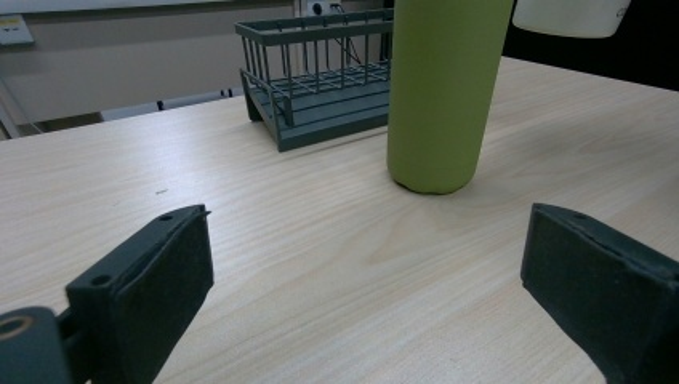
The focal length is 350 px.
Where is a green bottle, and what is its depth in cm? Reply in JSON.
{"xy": [449, 31], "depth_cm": 19.6}
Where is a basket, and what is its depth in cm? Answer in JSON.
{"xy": [303, 100], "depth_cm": 37.2}
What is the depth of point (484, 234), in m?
0.223
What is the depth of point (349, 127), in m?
0.356
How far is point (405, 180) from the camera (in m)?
0.261
